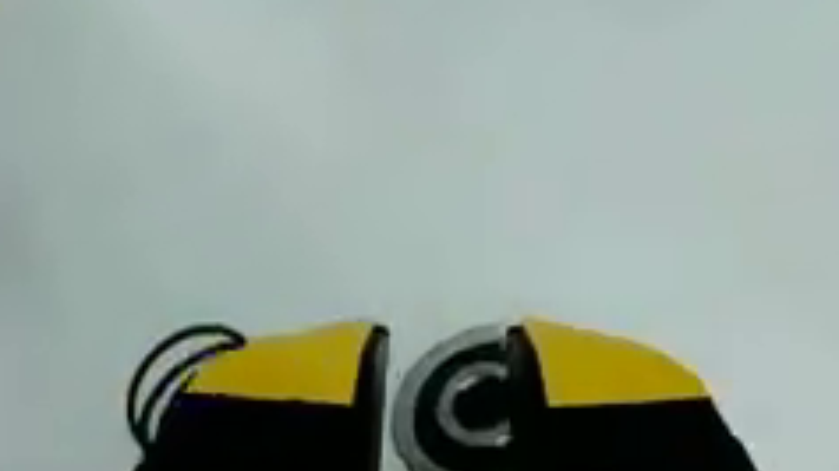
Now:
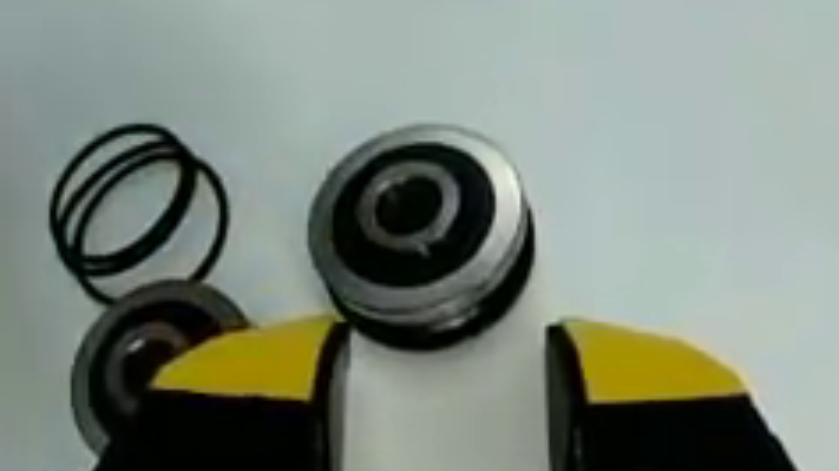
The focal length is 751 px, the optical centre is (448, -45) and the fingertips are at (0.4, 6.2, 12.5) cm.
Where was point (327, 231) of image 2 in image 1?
[408, 425]
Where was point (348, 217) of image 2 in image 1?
[428, 415]
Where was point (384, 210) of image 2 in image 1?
[460, 409]
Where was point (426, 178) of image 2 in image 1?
[495, 377]
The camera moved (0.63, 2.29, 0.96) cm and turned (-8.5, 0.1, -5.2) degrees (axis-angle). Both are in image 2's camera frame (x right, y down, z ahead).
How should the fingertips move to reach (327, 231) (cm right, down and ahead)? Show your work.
Match in image 1: (408, 425)
Lens distortion: too large to triangulate
Depth by eye: about 13.5 cm
Right of the camera: about -2.3 cm
Down from the camera: about 5.3 cm
From the fingertips = (right, down, depth) - fingertips = (-2.3, 5.3, 13.5) - (0.4, 6.2, 12.5) = (-2.7, -0.9, 1.0) cm
Would the fingertips close on that exact spot? maybe
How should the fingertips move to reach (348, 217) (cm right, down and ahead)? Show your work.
Match in image 1: (428, 415)
Lens distortion: too large to triangulate
Depth by eye: about 13.5 cm
Right of the camera: about -1.9 cm
Down from the camera: about 5.0 cm
From the fingertips = (right, down, depth) - fingertips = (-1.9, 5.0, 13.5) - (0.4, 6.2, 12.5) = (-2.3, -1.2, 1.0) cm
Would the fingertips close on that exact spot? maybe
